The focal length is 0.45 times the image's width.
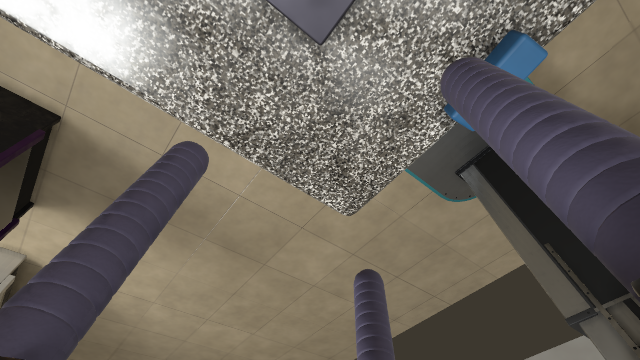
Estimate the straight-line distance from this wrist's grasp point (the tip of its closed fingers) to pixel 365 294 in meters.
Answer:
0.061

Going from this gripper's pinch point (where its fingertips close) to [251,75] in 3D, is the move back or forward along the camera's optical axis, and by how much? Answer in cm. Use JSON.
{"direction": "forward", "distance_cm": 13.3}

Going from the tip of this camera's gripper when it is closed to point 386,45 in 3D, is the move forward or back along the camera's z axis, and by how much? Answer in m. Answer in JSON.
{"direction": "forward", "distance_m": 0.123}

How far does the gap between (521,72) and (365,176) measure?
17.7cm

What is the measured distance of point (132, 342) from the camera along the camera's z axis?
2.373 metres

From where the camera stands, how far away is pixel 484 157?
1.105 m

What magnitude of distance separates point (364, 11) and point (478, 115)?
21.0cm

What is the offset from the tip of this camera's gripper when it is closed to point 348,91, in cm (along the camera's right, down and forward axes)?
(2.0, -8.6, 14.6)

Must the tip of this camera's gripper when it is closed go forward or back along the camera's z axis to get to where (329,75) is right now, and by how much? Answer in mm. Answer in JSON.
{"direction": "forward", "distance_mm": 136}

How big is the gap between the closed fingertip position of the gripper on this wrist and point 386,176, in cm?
22.1

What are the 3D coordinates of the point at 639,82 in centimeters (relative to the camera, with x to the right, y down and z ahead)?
(135.8, -41.4, 125.8)

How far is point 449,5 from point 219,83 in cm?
21.2

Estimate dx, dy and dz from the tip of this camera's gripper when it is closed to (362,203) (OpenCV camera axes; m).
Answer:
(0.046, 0.029, 0.234)

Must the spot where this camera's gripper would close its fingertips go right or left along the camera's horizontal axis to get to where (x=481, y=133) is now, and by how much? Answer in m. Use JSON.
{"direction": "right", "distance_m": 0.034}

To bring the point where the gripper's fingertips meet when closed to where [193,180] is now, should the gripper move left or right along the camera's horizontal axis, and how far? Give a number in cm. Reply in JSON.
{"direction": "left", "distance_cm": 5.7}

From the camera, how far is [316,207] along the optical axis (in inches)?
63.01

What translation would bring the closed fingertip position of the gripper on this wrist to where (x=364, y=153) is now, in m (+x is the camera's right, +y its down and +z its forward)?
(0.042, -0.030, 0.189)

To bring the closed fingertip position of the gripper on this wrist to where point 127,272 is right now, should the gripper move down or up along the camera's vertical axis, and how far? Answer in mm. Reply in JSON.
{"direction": "down", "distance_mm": 25}

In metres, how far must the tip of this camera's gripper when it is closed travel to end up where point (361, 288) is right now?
0.061

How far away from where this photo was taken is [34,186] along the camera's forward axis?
144.3cm
